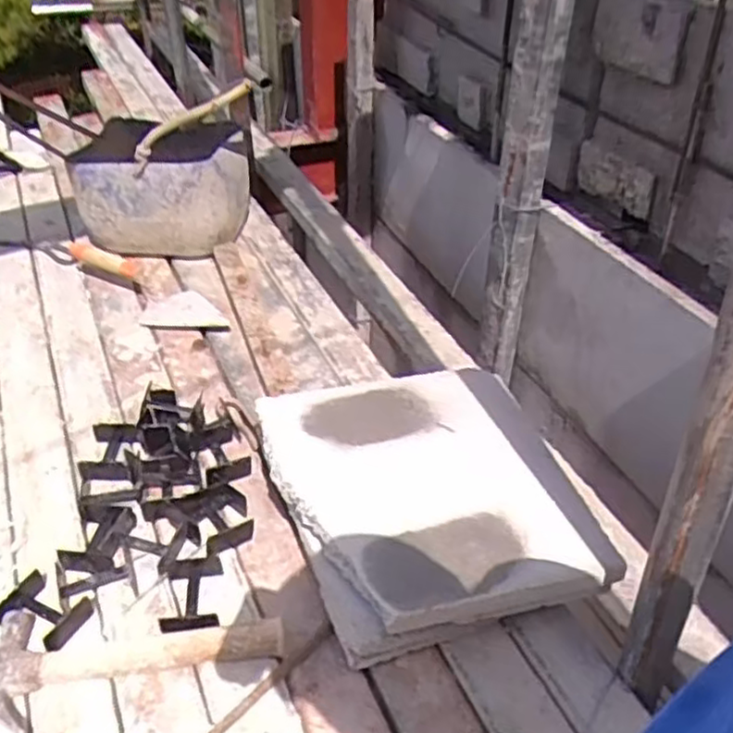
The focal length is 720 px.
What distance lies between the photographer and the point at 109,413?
1086 millimetres

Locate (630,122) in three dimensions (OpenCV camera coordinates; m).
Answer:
(0.437, -0.403, 1.196)

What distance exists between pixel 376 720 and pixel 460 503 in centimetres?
23.7

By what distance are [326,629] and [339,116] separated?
6.061ft

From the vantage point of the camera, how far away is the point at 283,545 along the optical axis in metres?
0.891

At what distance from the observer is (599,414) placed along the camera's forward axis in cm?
132.3

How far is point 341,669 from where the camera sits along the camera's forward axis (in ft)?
2.498

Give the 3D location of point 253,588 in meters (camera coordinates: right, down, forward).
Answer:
(-0.132, 0.259, 0.843)

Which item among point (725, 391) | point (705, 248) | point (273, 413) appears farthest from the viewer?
point (705, 248)

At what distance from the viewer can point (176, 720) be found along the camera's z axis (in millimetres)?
712

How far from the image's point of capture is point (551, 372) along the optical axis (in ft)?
4.715

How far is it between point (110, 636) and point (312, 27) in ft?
6.184

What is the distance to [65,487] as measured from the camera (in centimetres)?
95.5

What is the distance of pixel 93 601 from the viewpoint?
2.655 ft

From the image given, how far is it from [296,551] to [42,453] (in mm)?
406

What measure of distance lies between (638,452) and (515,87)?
2.261ft

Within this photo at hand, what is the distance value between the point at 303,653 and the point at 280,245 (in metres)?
0.969

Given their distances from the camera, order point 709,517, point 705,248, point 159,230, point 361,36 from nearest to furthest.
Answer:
point 709,517 → point 705,248 → point 159,230 → point 361,36

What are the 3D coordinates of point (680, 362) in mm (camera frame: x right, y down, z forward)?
(469, -6, 1079)

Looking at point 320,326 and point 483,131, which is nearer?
point 320,326

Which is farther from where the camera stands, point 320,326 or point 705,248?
point 320,326

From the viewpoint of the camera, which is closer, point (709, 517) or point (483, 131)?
point (709, 517)

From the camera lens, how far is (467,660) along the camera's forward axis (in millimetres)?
767
